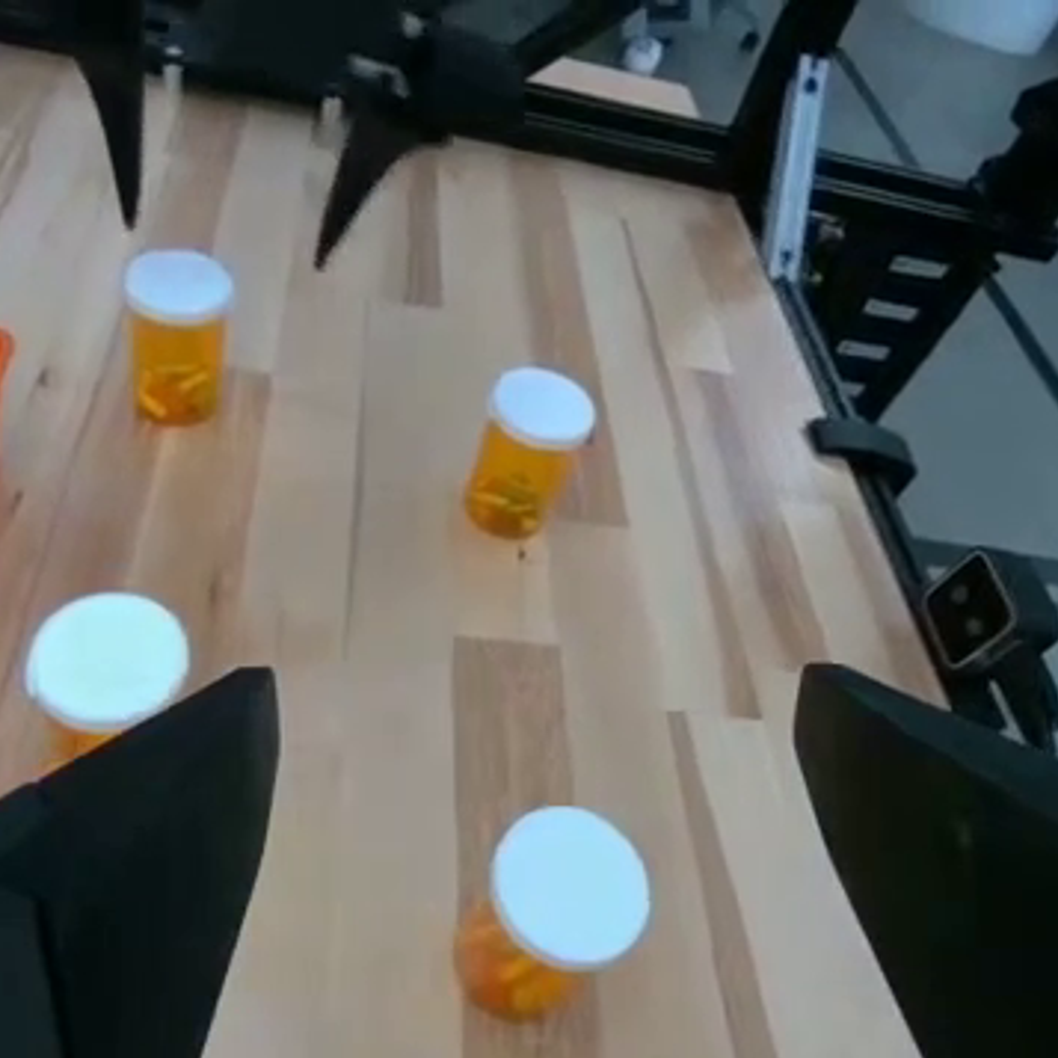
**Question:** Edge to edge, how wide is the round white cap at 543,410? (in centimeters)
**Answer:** Looks like 4.4 centimeters.

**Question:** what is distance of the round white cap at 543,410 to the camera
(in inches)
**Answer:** About 15.7 inches.

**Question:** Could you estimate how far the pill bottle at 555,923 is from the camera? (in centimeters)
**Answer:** I'd say 25.8 centimeters.

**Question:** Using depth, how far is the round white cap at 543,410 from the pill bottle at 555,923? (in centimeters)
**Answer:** Close to 21.2 centimeters.

